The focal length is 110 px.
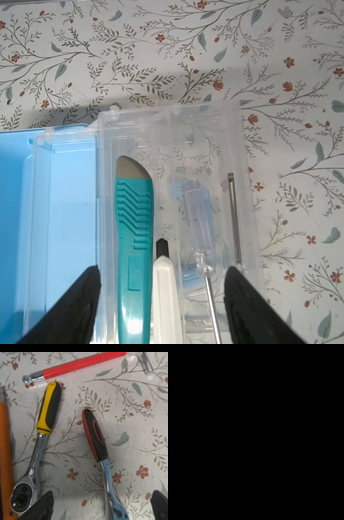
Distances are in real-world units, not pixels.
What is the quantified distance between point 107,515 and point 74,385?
163 millimetres

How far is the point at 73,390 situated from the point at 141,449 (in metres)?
0.125

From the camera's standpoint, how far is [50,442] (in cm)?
15.3

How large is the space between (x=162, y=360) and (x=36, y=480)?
246 millimetres

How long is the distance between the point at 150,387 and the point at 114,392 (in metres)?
0.058

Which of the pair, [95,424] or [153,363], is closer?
[95,424]

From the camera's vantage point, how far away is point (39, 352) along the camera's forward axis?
176mm

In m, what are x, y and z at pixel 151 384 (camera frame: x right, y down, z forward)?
(0.105, -0.076, 0.151)

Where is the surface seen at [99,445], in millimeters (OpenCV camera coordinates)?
(19, 10, 125)

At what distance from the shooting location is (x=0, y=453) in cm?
14.6

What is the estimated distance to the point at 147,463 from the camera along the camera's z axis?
13.5cm

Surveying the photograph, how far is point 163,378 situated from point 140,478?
149 millimetres

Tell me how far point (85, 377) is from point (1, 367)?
0.120m

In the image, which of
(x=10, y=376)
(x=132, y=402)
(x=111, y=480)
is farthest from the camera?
(x=10, y=376)

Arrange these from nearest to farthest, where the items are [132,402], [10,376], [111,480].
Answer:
1. [111,480]
2. [132,402]
3. [10,376]

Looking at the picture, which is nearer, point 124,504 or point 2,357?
point 124,504

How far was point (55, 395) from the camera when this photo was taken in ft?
0.480

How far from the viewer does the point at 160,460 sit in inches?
5.25

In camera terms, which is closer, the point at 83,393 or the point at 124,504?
the point at 124,504

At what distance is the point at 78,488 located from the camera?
0.459ft

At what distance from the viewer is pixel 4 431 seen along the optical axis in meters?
0.152

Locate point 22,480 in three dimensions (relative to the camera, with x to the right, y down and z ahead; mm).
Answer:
(-67, 47, 134)

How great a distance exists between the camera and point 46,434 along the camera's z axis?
145mm
